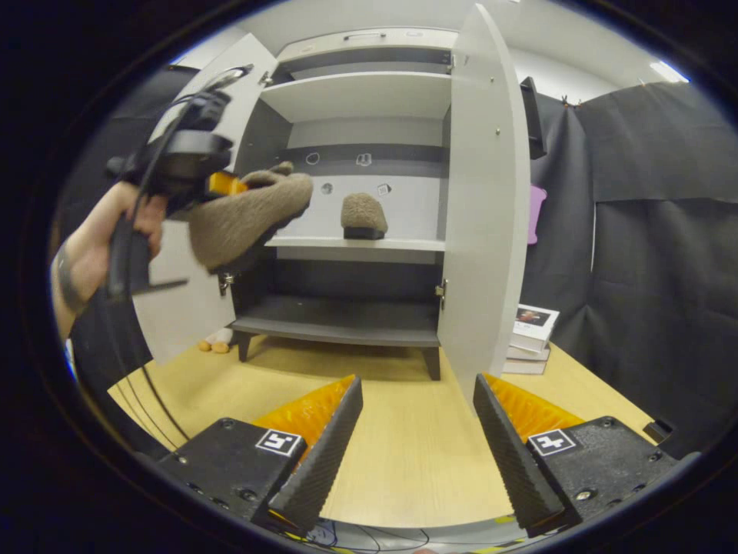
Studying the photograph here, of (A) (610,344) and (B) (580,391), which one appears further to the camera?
(A) (610,344)

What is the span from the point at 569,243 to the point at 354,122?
1028 mm

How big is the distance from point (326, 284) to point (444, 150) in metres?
0.552

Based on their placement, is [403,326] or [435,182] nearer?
[403,326]

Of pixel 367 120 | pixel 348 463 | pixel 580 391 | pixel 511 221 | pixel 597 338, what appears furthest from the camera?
pixel 597 338

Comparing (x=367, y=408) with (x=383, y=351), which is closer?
(x=367, y=408)

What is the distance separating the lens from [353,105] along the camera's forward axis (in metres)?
0.541

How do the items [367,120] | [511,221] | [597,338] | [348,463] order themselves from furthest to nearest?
1. [597,338]
2. [367,120]
3. [348,463]
4. [511,221]

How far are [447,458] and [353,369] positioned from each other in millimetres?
326

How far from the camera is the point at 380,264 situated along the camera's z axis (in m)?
0.711

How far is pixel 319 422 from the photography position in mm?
95

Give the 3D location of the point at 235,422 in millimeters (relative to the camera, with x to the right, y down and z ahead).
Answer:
(-62, 68, 76)

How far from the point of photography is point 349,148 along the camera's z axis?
64.8cm

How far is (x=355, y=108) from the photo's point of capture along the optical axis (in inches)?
21.92

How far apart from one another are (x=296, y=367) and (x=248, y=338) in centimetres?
14.3

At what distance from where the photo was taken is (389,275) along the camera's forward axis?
0.715 metres

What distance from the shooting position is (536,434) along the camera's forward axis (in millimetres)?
62

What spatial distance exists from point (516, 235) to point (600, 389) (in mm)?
607

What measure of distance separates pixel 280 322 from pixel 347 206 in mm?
332

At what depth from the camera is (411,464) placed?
0.264 metres

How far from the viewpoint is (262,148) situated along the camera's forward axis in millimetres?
537

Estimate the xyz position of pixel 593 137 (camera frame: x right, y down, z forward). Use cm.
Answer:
(99.5, -78.8, 58.4)

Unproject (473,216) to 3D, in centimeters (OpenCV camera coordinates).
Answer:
(12.5, -8.6, 27.3)
